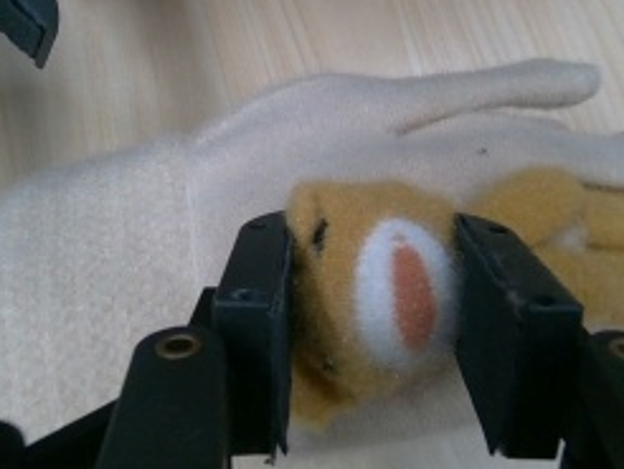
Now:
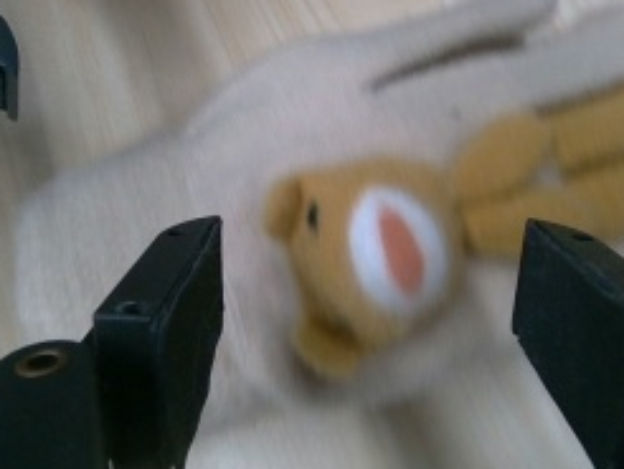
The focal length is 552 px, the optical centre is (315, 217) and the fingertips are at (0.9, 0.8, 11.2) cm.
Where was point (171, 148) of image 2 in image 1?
[176, 155]
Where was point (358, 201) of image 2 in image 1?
[373, 230]
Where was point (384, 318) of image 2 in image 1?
[377, 367]
